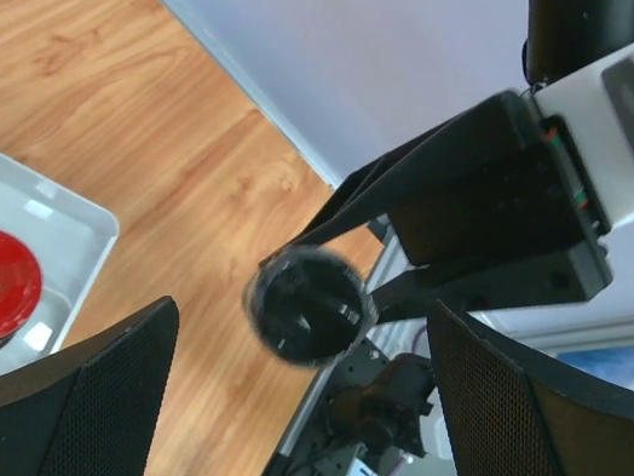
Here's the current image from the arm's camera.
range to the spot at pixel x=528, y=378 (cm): 9
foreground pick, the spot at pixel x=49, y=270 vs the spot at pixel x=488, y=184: spot at pixel x=488, y=184
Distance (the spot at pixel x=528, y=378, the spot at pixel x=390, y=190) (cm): 12
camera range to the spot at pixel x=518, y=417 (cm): 9
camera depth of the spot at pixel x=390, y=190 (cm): 20
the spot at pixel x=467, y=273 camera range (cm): 19
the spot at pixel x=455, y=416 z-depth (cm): 12
